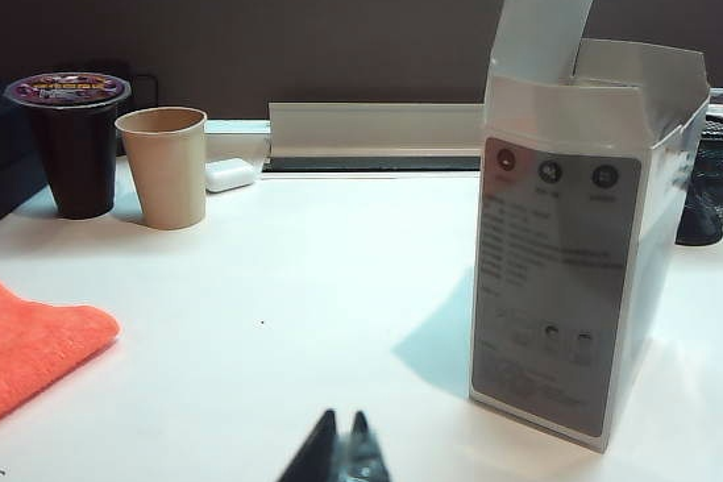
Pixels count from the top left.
Under 18 cm from my fingertips to the orange cloth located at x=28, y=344? Answer yes or no.
No.
How much space is there between your fingertips and the paper cup located at x=162, y=138 (centimeters)? Roughly is fine.
roughly 44 cm
